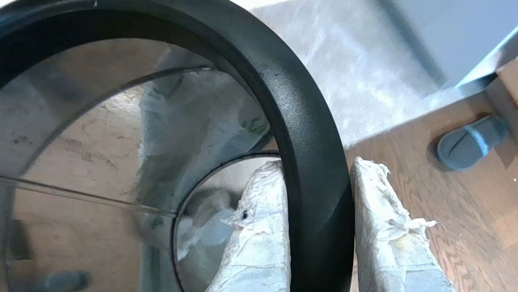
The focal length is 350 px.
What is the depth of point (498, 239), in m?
0.92
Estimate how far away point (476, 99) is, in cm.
106.7
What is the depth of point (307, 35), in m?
1.06
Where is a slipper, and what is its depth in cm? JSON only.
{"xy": [471, 149], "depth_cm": 93.7}
